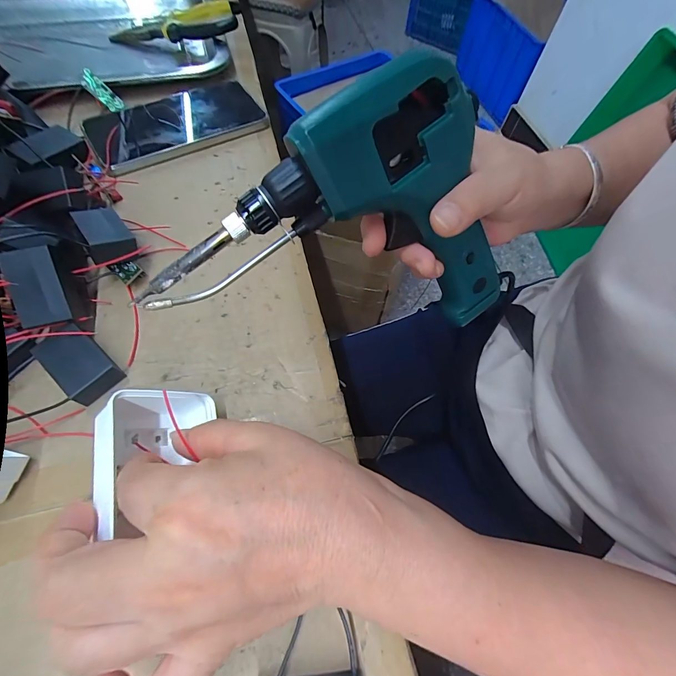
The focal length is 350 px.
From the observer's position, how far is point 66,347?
0.21 m

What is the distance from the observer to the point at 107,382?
0.22 meters

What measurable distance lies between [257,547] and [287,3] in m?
1.66

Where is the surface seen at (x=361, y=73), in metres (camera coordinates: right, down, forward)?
(0.090, -1.036, 1.356)

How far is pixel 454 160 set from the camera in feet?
0.59

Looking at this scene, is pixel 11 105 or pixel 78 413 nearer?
pixel 78 413

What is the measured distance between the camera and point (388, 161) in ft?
0.56

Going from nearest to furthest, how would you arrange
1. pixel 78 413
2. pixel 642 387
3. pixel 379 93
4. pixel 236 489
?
pixel 236 489, pixel 379 93, pixel 642 387, pixel 78 413

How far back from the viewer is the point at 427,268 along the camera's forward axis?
202 millimetres

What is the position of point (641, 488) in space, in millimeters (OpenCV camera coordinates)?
(164, 82, 187)

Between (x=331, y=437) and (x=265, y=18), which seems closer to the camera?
(x=331, y=437)

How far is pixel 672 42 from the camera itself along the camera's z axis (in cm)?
95.7

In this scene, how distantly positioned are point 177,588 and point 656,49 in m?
1.56

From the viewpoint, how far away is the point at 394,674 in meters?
0.17

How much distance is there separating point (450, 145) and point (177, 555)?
0.691 ft

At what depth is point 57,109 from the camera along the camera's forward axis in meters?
0.35

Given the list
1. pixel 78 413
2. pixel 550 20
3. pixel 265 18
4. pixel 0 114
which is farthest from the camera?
pixel 550 20

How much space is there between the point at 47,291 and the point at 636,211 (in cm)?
35.9

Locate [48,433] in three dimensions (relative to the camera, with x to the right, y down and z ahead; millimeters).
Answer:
(-173, 57, 207)

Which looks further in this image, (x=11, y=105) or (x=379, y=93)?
(x=11, y=105)

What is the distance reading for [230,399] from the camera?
0.22m

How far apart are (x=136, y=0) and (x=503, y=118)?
5.634ft

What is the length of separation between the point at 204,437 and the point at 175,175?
0.855ft
